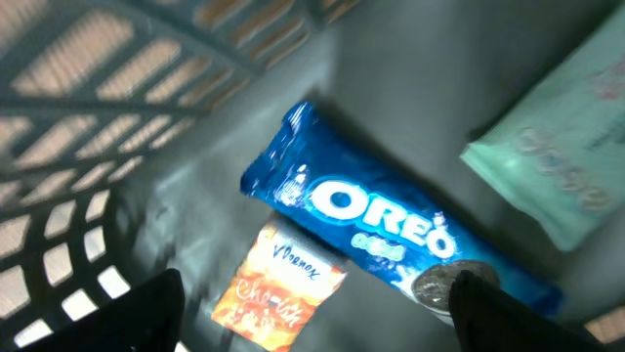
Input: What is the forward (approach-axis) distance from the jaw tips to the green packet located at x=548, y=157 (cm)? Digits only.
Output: 8.0
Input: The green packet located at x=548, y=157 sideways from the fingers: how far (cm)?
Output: right by 12.1
